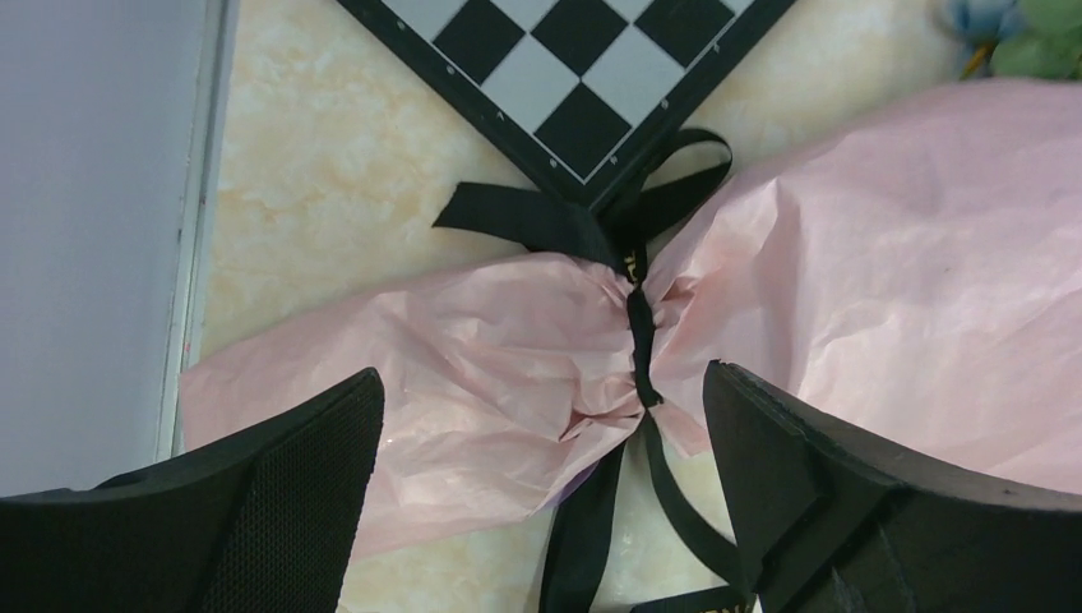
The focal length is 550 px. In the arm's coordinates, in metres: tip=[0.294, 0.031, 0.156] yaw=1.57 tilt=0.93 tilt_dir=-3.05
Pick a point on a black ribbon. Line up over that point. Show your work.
Black ribbon: at (519, 216)
Where the gripper would land: (571, 365)
Error right in the image ≈ -0.027 m
Error up in the image ≈ 0.067 m
Image right, in the arm's axes = (cos(yaw), sin(yaw)) = (cos(1.57), sin(1.57)) = (0.001, 1.000)
Image up, in the arm's axes = (-sin(yaw), cos(yaw)) = (-1.000, 0.001)
Move = error right · image right + error up · image up = -0.027 · (0.001, 1.000) + 0.067 · (-1.000, 0.001) = (-0.067, -0.027) m
New position = tip + move = (0.294, 0.031) + (-0.067, -0.027) = (0.227, 0.004) m
Distance to move = √((-0.067)² + (-0.027)²) = 0.072 m
Lined up before moving (within 0.02 m)? 0.072 ≥ 0.02, so no
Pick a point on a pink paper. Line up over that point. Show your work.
Pink paper: at (869, 273)
Where the gripper would land: (571, 365)
Error right in the image ≈ 0.102 m
Error up in the image ≈ 0.033 m
Image right, in the arm's axes = (cos(yaw), sin(yaw)) = (cos(1.57), sin(1.57)) = (0.001, 1.000)
Image up, in the arm's axes = (-sin(yaw), cos(yaw)) = (-1.000, 0.001)
Move = error right · image right + error up · image up = 0.102 · (0.001, 1.000) + 0.033 · (-1.000, 0.001) = (-0.033, 0.102) m
New position = tip + move = (0.294, 0.031) + (-0.033, 0.102) = (0.261, 0.133) m
Distance to move = √((-0.033)² + 0.102²) = 0.107 m
Lined up before moving (within 0.02 m)? 0.107 ≥ 0.02, so no
